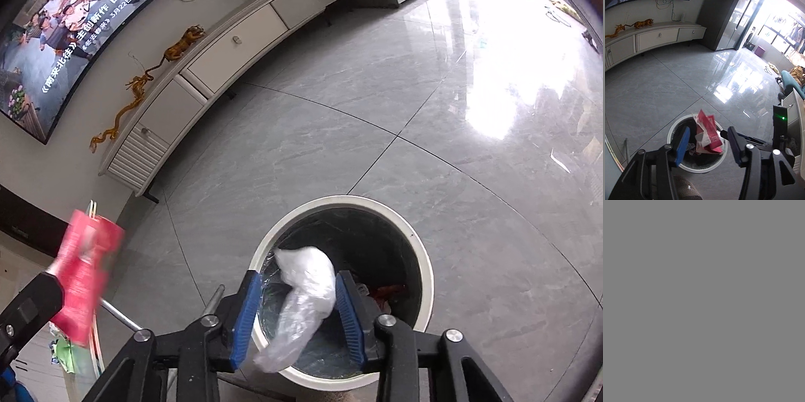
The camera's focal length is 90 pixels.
Prompt: I'd like the distance from the camera to the bin near (673, 130). Roughly is fine. Reply in plain English.
Response: 35cm.

Prompt: camera-to-point (732, 54) minus camera-to-point (731, 133)? Roughly is fine. Reply in plain English.
Response: Point (732, 54) sits 171cm further back.

Prompt: At what distance from the camera does point (772, 50) appear? Roughly is fine. Reply in plain English.
Response: Depth: 248cm.

Prompt: Judging from the image, how far is point (781, 126) from point (772, 50)? Roughly is fine. Reply in plain English.
Response: My estimate is 387cm.

Prompt: depth from camera for point (712, 78)
Roughly is fine. Reply in plain English.
Response: The camera is 105cm from point (712, 78).

Prompt: If I'm looking through this camera, how far away is point (780, 150)? Roughly is fine. Reply in plain English.
Response: About 10cm.

Prompt: Compute the depth of point (781, 126) in camera coordinates. Roughly is fine. Reply in plain English.
Response: 11cm or so.

Prompt: What's the depth to point (750, 132)? Roughly is fine. Reply in plain English.
Response: It's about 76cm away.

